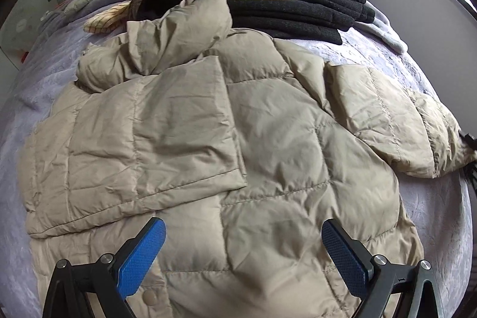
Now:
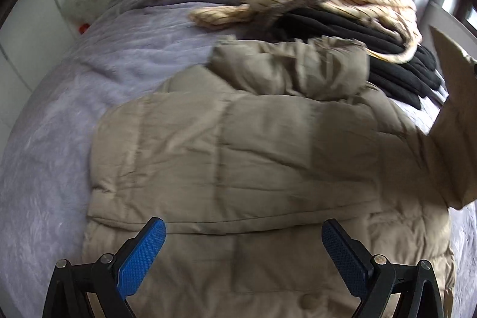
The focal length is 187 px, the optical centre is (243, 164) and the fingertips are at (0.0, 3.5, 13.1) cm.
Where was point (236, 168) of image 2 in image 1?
[75, 172]
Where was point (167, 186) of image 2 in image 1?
[47, 198]
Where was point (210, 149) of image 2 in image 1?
[64, 159]
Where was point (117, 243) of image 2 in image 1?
[45, 252]
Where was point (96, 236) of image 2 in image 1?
[33, 249]
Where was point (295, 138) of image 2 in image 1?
[114, 127]
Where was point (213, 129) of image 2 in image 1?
[67, 141]
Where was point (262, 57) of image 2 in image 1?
[105, 54]
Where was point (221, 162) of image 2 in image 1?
[68, 169]
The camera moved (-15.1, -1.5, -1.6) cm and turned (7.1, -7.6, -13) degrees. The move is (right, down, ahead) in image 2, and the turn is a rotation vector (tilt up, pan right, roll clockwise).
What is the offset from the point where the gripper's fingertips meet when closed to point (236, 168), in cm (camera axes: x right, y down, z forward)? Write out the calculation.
Same point in image 1: (75, 172)
Lens distortion: too large to triangulate
Depth by eye ≈ 17.7 cm
Right of the camera = (x - centre x) × depth / focal length = (236 - 243) × 17.7 / 187 = -0.7 cm
Down from the camera = (y - centre y) × depth / focal length = (168 - 164) × 17.7 / 187 = 0.4 cm
From the fingertips = (right, down, depth) - fingertips = (-0.7, 0.4, 17.7) - (0.0, 3.5, 13.1) = (-0.7, -3.1, 4.6) cm
Between the fingers? no
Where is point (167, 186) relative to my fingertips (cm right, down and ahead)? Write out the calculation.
Same point in image 1: (47, 198)
Lens distortion: too large to triangulate
Depth by eye ≈ 17.4 cm
Right of the camera ≈ -7.6 cm
Down from the camera ≈ 2.2 cm
From the fingertips = (right, down, depth) - fingertips = (-7.6, 2.2, 17.4) - (0.0, 3.5, 13.1) = (-7.6, -1.3, 4.3) cm
Between the fingers? no
